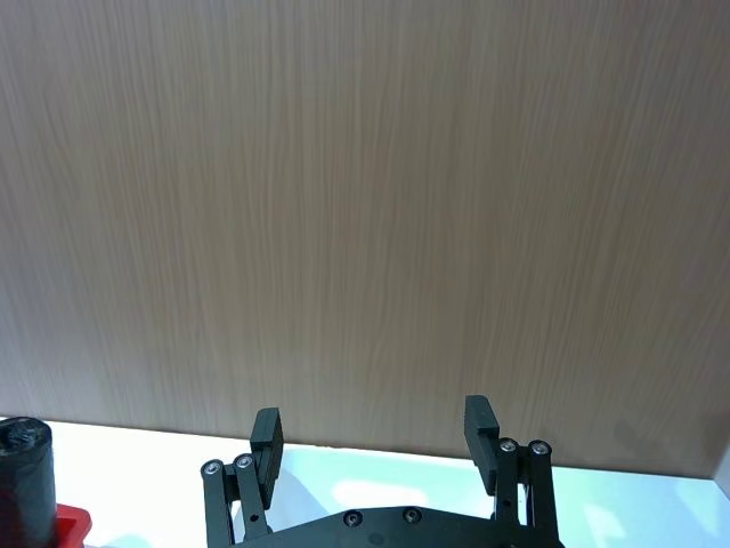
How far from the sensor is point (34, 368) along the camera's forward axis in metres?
0.505

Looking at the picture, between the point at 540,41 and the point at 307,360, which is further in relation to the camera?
the point at 307,360

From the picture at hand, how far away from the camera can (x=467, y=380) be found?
0.459m

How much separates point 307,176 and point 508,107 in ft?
0.562

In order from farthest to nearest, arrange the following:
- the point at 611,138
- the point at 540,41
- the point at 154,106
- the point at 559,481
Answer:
the point at 559,481 > the point at 154,106 > the point at 611,138 > the point at 540,41

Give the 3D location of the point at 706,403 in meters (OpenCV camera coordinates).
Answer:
(0.337, 0.127, 0.437)

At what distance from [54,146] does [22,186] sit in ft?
0.184

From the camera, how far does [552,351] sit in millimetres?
433

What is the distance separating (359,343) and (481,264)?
0.144 metres

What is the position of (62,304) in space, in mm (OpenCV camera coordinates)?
(-315, 31, 466)

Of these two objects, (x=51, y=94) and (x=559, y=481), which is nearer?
(x=51, y=94)

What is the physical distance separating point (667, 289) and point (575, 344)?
0.092 meters

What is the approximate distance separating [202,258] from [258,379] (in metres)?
0.147

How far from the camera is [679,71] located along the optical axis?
1.057ft

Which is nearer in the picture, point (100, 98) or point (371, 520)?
point (371, 520)

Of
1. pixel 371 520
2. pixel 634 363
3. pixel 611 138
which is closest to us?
pixel 371 520

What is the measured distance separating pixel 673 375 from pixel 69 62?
60.8 cm

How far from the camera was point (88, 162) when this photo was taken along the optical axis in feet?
1.312

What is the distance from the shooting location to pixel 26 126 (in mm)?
391

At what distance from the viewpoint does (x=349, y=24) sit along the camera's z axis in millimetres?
334

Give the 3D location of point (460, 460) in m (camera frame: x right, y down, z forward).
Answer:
(0.109, 0.209, 0.501)

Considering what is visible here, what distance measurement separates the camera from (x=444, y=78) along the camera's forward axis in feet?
1.124

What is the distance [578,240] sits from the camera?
0.384m
